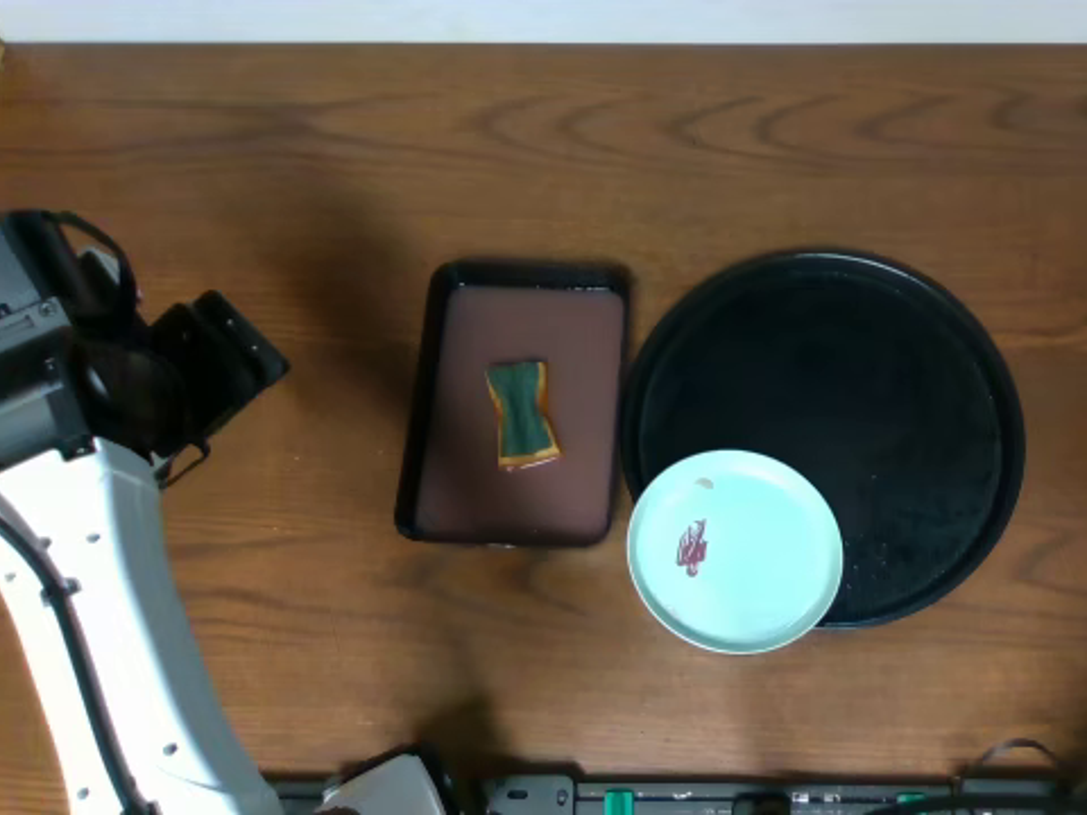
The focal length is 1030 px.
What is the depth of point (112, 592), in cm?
41.2
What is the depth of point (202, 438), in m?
0.623
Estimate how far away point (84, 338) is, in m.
0.472
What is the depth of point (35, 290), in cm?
48.8
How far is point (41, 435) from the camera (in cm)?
42.9
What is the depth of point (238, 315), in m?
0.634
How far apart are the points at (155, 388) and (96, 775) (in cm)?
22.4
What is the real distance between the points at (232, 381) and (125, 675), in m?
0.252
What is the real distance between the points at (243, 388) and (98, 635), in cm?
23.8
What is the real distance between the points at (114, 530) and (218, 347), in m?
0.214
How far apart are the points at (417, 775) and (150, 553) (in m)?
0.302
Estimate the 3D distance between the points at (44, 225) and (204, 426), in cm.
14.8
